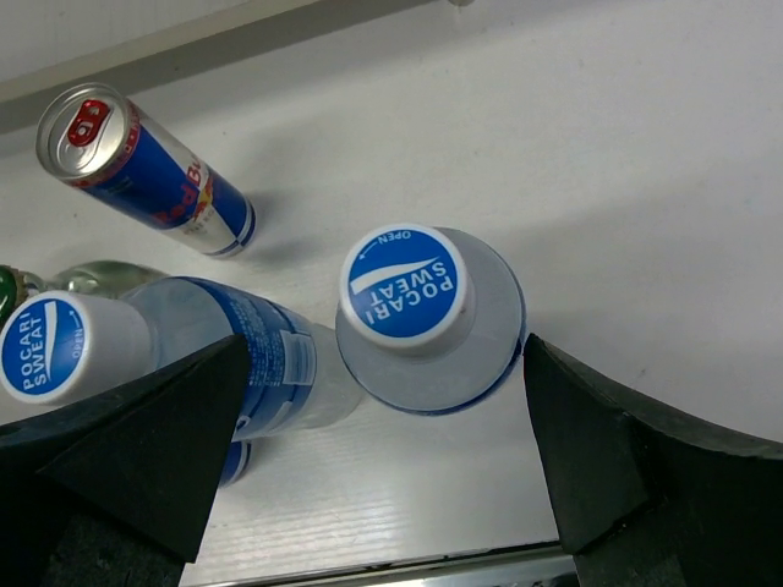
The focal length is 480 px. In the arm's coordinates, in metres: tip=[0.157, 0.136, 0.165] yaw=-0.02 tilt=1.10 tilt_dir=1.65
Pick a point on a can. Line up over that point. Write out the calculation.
Can: at (96, 141)
Where the gripper would land: (384, 350)
Error right in the picture ≈ -0.149 m
Error up in the picture ≈ 0.104 m
Picture right, in the arm's axes = (cos(yaw), sin(yaw)) = (cos(-0.02), sin(-0.02)) = (1.000, -0.020)
Picture up, in the arm's axes = (-sin(yaw), cos(yaw)) = (0.020, 1.000)
Move = error right * picture right + error up * picture up = -0.149 * (1.000, -0.020) + 0.104 * (0.020, 1.000) = (-0.147, 0.107) m
Goal = tip + move = (0.157, 0.136) + (-0.147, 0.107) = (0.010, 0.243) m
Distance to move = sqrt((-0.147)^2 + 0.107^2) = 0.182 m
Already lined up (within 0.02 m)? 0.182 >= 0.02, so no
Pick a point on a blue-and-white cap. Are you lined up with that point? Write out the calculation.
Blue-and-white cap: at (406, 286)
Where the gripper would land: (384, 350)
Error right in the picture ≈ 0.017 m
Error up in the picture ≈ 0.009 m
Picture right, in the arm's axes = (cos(yaw), sin(yaw)) = (cos(-0.02), sin(-0.02)) = (1.000, -0.020)
Picture up, in the arm's axes = (-sin(yaw), cos(yaw)) = (0.020, 1.000)
Move = error right * picture right + error up * picture up = 0.017 * (1.000, -0.020) + 0.009 * (0.020, 1.000) = (0.017, 0.009) m
Goal = tip + move = (0.157, 0.136) + (0.017, 0.009) = (0.174, 0.145) m
Distance to move = sqrt(0.017^2 + 0.009^2) = 0.019 m
Lined up (within 0.02 m)? 0.019 < 0.02, so yes
